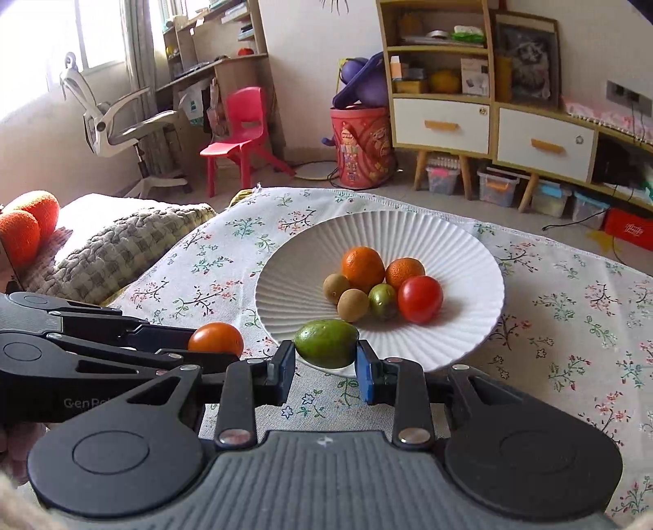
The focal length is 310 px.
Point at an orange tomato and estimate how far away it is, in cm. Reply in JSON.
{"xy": [216, 337], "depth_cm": 16.8}
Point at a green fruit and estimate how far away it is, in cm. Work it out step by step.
Position in the image: (325, 343)
Opposite edges: (326, 319), (326, 368)
Size in pixels = 368 - 319 = 49 px
Real size ≈ 2.3 cm
Depth = focal length · real size / size in pixels = 310 · 2.3 / 49 = 14.6 cm
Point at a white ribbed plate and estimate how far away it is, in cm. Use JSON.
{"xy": [289, 295], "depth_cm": 26.1}
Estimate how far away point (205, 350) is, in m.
0.17
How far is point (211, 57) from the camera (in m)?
1.58
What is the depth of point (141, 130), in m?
1.27
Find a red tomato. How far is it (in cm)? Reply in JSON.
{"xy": [420, 297], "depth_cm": 21.9}
